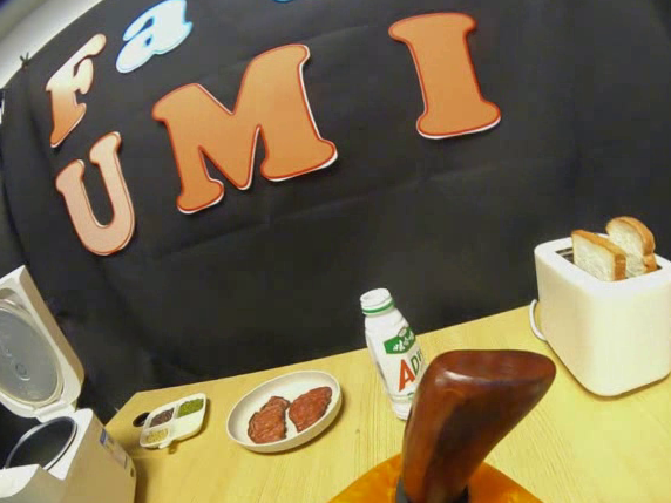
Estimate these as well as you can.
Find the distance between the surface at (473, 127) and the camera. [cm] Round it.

Close to 66 centimeters.

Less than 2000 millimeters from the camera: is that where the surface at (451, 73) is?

yep

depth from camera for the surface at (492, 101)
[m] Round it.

I'd say 0.63 meters.

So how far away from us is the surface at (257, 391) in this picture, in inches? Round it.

It's about 25 inches away.

